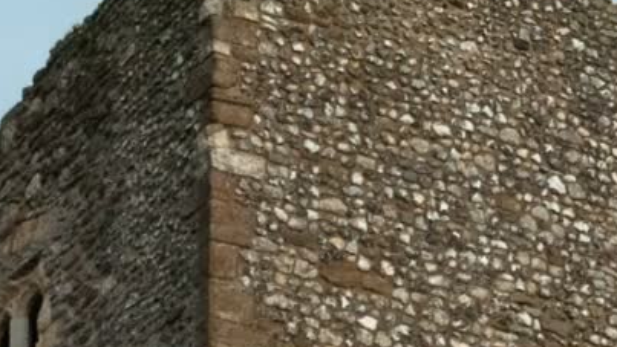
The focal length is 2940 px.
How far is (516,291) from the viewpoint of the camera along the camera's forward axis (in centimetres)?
1739

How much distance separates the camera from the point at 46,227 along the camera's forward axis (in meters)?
18.4

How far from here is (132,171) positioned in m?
17.5

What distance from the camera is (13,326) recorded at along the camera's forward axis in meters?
18.6

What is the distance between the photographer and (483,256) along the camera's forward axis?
57.0ft

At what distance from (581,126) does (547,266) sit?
1.08 meters

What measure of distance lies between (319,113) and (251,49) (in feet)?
1.78

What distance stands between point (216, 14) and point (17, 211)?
247 cm

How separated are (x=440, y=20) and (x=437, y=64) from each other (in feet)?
1.10

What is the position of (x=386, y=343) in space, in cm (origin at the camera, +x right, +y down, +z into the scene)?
(44, 97, 1673)

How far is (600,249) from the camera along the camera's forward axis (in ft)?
58.7

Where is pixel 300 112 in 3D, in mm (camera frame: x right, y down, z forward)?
(-45, -356, 17078)

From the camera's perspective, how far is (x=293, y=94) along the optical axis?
56.1 feet

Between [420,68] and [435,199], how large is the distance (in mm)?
869

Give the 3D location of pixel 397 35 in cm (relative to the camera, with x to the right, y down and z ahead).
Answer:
(53, -83, 1769)

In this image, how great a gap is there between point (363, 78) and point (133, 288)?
1.86m

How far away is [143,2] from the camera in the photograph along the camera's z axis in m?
18.0

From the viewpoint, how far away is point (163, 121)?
1724 cm
